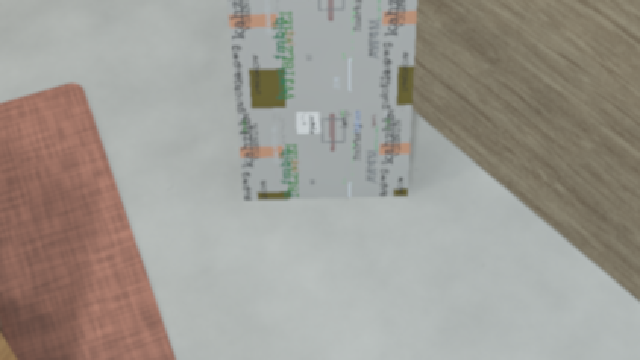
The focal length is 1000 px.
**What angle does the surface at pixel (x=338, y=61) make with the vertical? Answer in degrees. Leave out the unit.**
18

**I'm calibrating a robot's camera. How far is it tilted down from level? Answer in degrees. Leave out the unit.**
56

